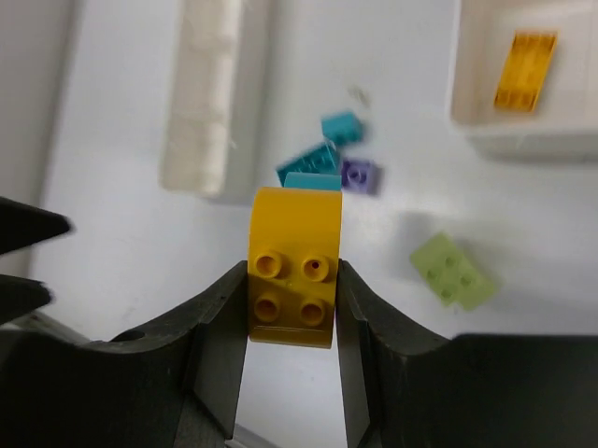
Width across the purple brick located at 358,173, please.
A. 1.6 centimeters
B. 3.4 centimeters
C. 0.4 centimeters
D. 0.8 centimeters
B
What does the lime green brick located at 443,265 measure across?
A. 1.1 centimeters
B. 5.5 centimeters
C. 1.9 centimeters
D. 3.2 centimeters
D
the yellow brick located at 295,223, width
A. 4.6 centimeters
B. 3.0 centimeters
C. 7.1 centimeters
B
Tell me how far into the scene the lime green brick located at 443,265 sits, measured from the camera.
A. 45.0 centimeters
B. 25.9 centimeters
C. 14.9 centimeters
B
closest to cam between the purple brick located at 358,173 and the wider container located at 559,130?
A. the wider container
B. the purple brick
A
